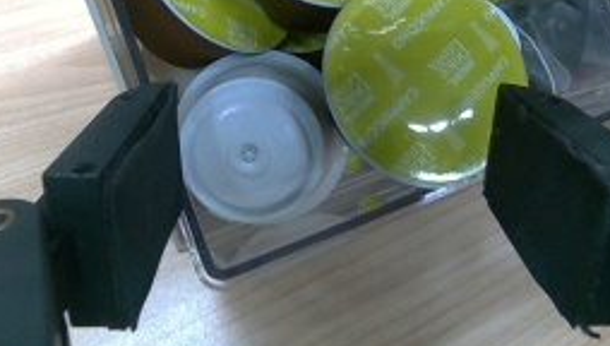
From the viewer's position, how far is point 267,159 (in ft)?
0.423

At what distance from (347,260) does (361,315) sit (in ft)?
0.067

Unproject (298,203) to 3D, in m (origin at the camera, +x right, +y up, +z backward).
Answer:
(-0.002, -0.007, -0.131)

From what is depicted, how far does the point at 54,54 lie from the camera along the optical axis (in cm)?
23.9

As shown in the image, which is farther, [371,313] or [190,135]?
[371,313]

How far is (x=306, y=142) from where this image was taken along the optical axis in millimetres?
131

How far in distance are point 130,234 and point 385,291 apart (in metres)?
0.134

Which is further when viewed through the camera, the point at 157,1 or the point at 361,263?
the point at 361,263

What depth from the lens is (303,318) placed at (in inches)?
7.29

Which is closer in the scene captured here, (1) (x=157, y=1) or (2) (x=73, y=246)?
(2) (x=73, y=246)

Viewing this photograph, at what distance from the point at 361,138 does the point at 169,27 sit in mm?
61

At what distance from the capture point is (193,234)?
11.1 cm

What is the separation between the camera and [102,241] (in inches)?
2.63

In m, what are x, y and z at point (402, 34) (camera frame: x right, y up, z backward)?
(0.023, 0.033, -0.122)

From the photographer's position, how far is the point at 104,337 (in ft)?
0.586

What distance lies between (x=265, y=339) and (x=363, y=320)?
3.4 cm

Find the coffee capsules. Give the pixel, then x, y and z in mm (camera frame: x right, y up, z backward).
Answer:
(419,75), at (27, 23, -122)

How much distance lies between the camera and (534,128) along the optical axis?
0.075 metres
